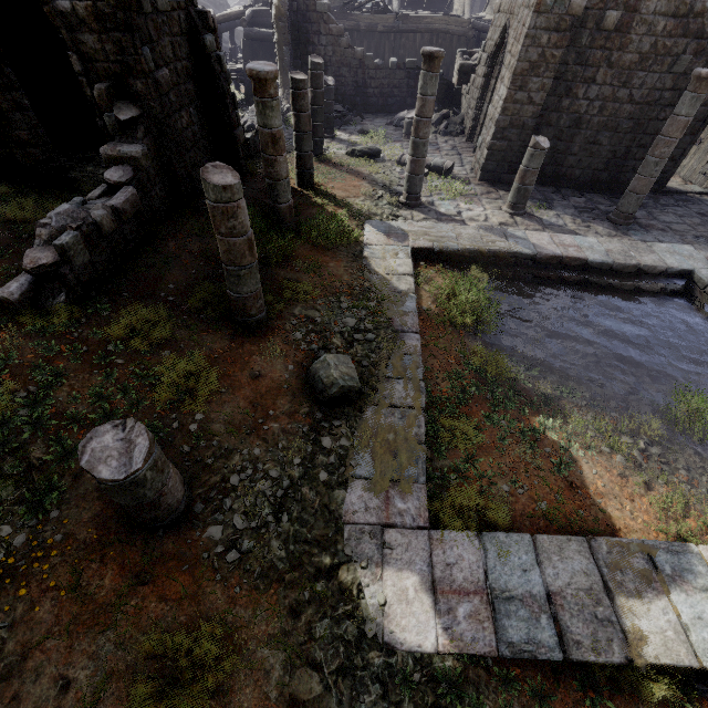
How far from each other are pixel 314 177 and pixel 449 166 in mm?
5322

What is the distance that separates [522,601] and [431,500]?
144cm

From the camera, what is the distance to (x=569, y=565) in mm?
4324

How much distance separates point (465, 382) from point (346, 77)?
2029 cm

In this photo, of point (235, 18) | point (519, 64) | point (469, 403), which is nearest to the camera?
point (469, 403)

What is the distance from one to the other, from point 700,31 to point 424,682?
17.4m

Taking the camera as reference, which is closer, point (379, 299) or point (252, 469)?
point (252, 469)

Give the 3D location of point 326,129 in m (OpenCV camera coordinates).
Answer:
(-1.26, -10.45, 16.52)

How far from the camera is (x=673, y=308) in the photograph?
29.6 ft

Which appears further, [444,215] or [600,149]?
[600,149]

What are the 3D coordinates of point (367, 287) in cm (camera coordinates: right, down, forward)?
(32, -153, 812)

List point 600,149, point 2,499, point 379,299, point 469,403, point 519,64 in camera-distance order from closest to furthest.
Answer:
point 2,499 < point 469,403 < point 379,299 < point 519,64 < point 600,149

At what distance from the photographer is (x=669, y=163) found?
1294 centimetres

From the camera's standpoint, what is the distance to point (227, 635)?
364 centimetres

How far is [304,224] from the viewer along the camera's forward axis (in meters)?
8.91

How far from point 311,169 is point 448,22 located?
2003 centimetres

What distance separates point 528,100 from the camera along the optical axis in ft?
37.9

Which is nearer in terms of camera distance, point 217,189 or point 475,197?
point 217,189

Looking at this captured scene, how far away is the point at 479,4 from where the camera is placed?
35094 millimetres

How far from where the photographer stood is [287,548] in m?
4.30

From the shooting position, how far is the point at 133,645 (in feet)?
11.2

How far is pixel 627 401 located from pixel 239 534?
7.29 meters

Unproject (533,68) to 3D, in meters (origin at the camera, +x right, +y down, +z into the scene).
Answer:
(5.55, -8.84, 10.94)
